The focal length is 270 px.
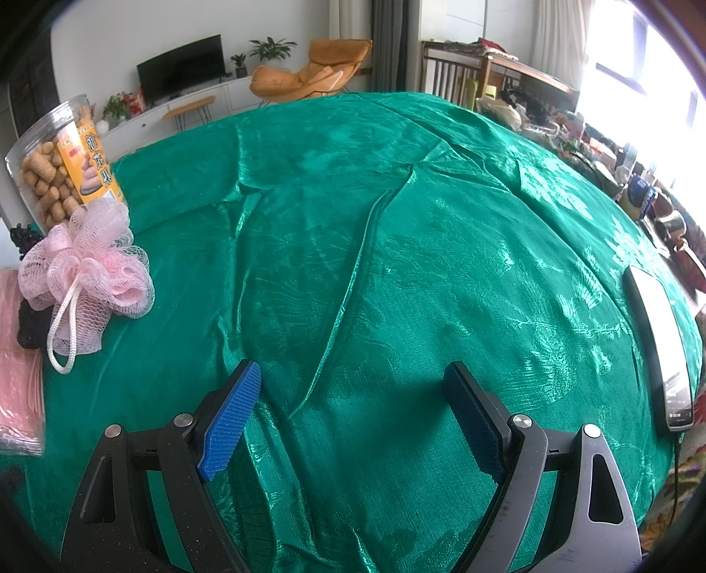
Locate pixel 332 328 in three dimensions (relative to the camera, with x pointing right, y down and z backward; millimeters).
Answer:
(-8, 17, -128)

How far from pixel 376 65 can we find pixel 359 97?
2158 millimetres

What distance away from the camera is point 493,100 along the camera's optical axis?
1.786ft

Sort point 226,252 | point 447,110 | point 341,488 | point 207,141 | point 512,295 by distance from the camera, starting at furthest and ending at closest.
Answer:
1. point 447,110
2. point 207,141
3. point 226,252
4. point 512,295
5. point 341,488

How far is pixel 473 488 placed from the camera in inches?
3.16

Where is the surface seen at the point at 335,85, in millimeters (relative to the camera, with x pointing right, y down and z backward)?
(-88, -1283, -1334)

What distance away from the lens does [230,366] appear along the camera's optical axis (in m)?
0.116

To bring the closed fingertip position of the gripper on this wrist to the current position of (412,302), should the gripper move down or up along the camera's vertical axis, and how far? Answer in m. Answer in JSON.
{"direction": "up", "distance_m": 0.031}

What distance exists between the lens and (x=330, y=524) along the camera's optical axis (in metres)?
0.075

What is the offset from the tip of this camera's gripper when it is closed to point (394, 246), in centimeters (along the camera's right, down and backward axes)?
(2.6, -6.5, -3.3)

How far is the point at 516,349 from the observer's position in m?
0.118

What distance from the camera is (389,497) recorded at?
0.267 feet

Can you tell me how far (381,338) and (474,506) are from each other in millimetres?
88

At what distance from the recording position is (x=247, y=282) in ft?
0.481

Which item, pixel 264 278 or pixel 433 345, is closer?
pixel 433 345

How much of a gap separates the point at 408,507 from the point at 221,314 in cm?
12.7

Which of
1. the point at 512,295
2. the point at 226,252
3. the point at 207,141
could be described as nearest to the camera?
the point at 512,295

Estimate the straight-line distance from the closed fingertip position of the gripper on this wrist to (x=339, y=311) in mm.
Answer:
28

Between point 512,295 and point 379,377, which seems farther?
point 512,295

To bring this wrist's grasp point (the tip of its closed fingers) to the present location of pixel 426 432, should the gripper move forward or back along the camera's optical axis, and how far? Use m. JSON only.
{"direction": "back", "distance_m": 0.032}

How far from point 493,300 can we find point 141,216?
30.0 cm

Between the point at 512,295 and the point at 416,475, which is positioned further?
the point at 512,295

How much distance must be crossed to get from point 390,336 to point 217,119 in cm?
272.7

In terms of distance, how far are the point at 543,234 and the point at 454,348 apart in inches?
5.44

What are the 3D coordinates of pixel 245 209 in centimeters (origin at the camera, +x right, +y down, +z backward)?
(-8.0, -6.4, -19.2)

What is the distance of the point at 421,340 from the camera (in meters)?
0.123

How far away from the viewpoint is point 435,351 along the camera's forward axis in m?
0.120
